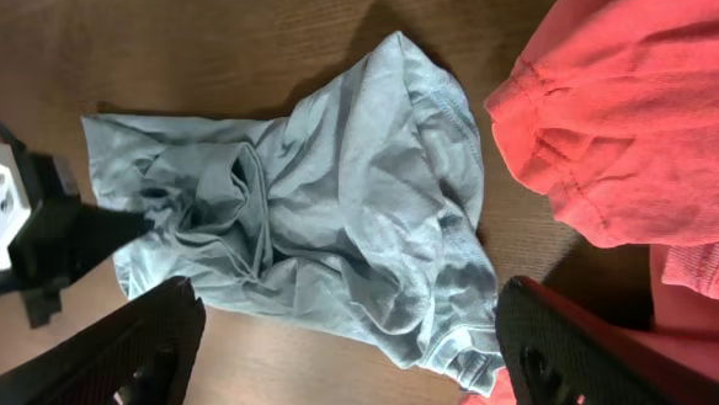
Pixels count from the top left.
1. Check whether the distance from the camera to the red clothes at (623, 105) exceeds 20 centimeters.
No
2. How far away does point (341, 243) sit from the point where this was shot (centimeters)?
Maybe 27.0 centimeters.
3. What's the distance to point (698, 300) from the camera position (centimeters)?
I'd estimate 18.6 centimeters.
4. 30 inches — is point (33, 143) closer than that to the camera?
Yes
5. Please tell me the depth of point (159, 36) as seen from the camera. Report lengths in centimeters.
Maybe 33.1 centimeters.
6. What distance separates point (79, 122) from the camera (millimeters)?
The depth is 419 millimeters.
